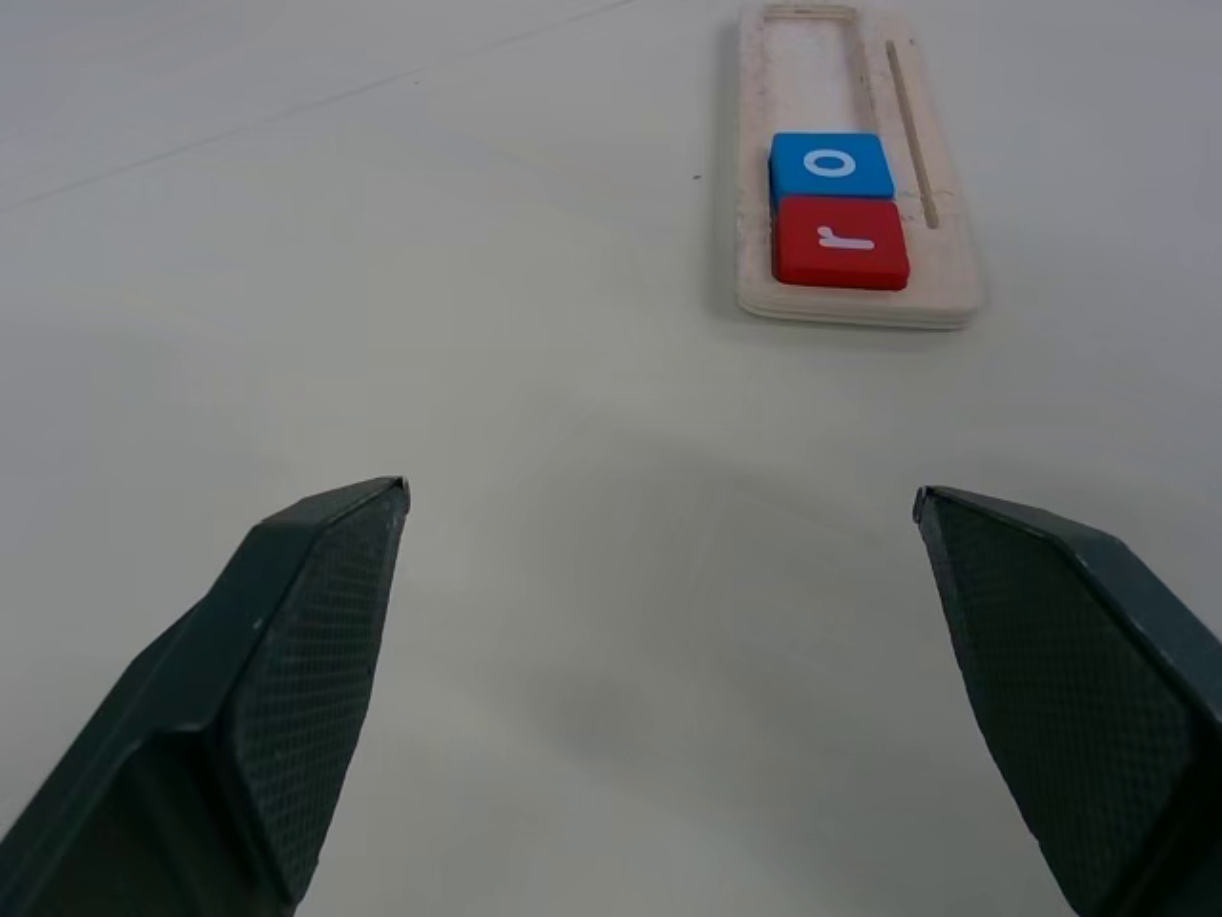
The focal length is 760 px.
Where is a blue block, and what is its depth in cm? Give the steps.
Position in the image: (808, 163)
Endpoints: (771, 172), (885, 161)
Apparent span = √((885 − 771)² + (172 − 161)²) = 115 px
Physical span ≈ 3.3 cm
Depth = focal length × physical span / apparent span = 760 × 3.3 / 115 = 21.8 cm
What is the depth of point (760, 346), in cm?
20.0
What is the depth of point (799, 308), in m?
0.20
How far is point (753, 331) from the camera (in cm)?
20.3
